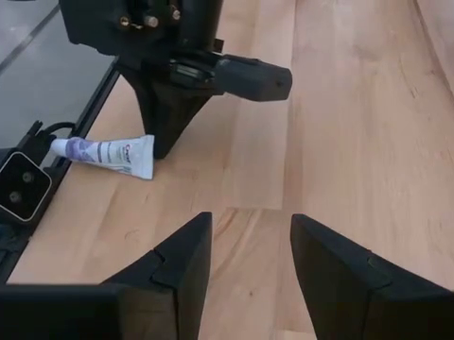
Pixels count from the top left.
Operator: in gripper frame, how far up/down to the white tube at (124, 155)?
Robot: You'd move 21 mm down.
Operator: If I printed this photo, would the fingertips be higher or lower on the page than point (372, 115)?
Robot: The fingertips are lower in the photo.
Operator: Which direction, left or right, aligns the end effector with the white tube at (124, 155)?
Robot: Going by the photo, left.
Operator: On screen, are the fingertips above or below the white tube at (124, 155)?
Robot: In the image, the fingertips are below the white tube at (124, 155).
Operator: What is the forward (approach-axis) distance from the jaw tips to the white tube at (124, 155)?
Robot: 152 mm along the approach axis.
